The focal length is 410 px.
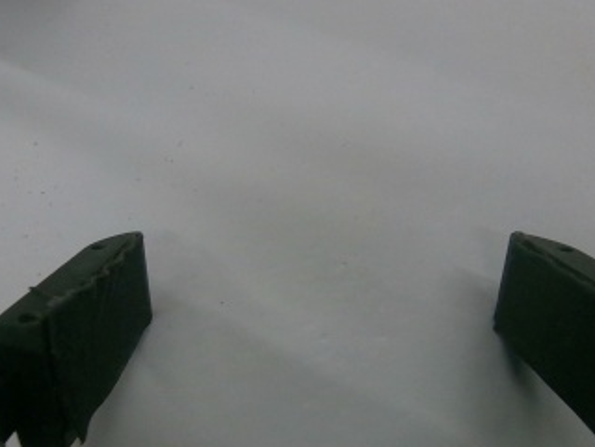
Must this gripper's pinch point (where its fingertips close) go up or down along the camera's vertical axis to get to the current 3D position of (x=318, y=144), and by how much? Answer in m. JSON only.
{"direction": "up", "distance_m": 0.033}

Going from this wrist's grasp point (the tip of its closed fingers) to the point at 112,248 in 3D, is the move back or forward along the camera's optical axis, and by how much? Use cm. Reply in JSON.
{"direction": "back", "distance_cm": 3.1}

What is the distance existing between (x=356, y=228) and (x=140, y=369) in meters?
0.072

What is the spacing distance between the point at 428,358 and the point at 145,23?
0.512ft

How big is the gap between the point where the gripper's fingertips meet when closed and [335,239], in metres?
0.011

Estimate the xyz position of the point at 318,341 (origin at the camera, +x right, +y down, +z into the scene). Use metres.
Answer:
(0.006, 0.032, 0.109)

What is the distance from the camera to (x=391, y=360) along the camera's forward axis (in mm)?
107

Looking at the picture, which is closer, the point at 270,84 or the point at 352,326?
the point at 352,326

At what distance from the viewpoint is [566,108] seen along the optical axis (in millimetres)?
141

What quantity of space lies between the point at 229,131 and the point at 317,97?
0.033 metres

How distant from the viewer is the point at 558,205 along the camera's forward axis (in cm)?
12.5

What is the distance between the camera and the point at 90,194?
0.126m

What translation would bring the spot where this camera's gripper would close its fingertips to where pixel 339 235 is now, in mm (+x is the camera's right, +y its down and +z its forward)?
(7, -3, 9)

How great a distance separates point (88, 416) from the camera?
6.8 cm

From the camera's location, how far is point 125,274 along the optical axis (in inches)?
3.16

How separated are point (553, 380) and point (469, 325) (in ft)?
0.118

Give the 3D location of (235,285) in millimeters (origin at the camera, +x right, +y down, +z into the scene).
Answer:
(-18, 18, 116)

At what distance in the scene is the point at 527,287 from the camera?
0.261 ft

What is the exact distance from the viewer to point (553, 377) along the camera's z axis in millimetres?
75

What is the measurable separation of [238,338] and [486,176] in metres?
0.091

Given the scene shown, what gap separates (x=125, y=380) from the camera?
0.345ft

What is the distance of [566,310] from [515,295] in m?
0.013

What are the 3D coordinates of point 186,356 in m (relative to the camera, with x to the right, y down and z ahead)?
(-0.030, 0.036, 0.108)

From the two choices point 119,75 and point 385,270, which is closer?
point 385,270
